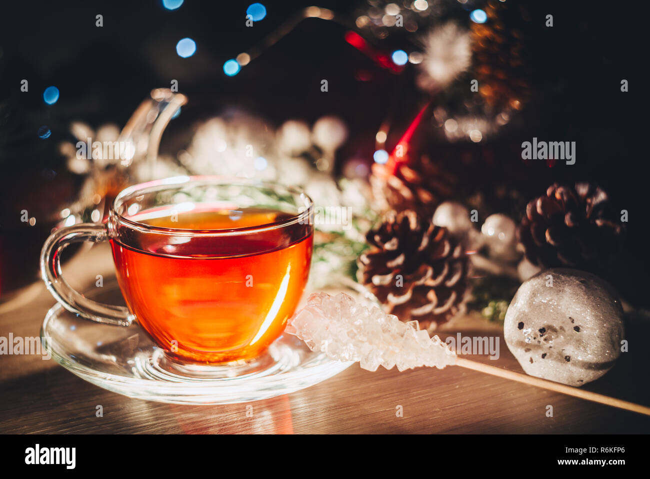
the sugar crystal @ 366,334 z-depth: 36.9 centimeters.
the cup handle @ 65,288_width: 3.6 centimeters.
real length of the glass saucer @ 163,381: 13.6 centimeters.
required jaw opening for the pine cone @ 415,269: 5.9 centimeters.
real length of the sugar crystal @ 366,334: 7.5 centimeters.
